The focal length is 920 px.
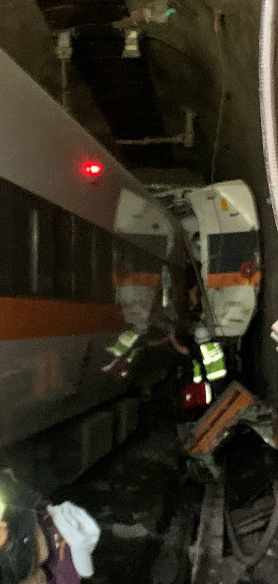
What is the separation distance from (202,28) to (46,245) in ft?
14.6

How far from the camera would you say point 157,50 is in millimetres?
12733

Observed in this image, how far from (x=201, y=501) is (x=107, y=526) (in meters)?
1.66

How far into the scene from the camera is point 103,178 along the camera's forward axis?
9054 millimetres

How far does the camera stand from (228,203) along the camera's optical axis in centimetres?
1258

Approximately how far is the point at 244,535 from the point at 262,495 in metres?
1.18

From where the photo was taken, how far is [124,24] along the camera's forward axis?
34.1 feet

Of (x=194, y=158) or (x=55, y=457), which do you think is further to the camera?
(x=194, y=158)

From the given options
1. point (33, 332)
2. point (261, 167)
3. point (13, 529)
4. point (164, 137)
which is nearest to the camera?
point (13, 529)

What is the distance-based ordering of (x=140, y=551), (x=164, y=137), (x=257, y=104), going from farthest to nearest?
(x=164, y=137) → (x=257, y=104) → (x=140, y=551)

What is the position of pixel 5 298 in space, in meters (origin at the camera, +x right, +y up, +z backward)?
(-0.82, -0.04, -5.62)

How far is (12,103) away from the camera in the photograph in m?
5.88

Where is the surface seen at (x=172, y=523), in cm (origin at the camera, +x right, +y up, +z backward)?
(30, -214, -864)

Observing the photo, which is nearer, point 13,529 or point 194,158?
point 13,529

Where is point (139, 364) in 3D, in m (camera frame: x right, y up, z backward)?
(0.00, -0.87, -11.13)

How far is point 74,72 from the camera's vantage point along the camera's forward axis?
14.0 m

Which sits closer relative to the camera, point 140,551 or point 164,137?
point 140,551

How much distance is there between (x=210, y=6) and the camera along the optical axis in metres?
9.09

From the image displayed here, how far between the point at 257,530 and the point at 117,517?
50.3 inches

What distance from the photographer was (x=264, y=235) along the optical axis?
40.1 ft

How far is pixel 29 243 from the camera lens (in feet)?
20.5

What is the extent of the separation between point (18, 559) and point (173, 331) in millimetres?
10662

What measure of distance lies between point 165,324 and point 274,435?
3727mm
